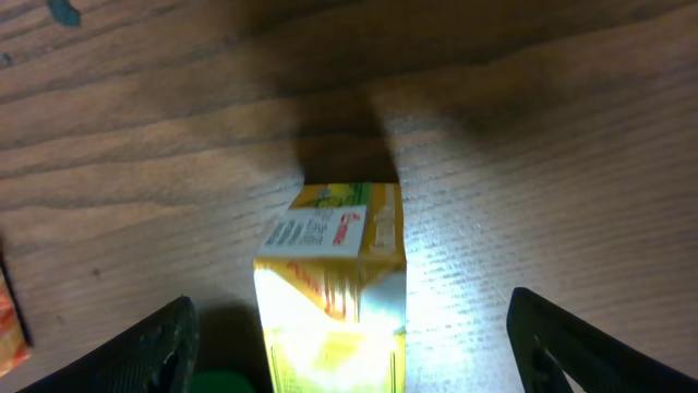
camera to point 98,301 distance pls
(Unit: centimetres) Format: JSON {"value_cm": 16.6}
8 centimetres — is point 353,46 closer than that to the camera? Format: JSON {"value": false}
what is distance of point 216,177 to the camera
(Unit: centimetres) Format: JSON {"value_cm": 14.0}
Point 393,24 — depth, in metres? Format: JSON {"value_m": 0.117}
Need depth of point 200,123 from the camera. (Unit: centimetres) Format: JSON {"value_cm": 13.3}
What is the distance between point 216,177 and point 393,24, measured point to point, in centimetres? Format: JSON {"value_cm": 8.6}
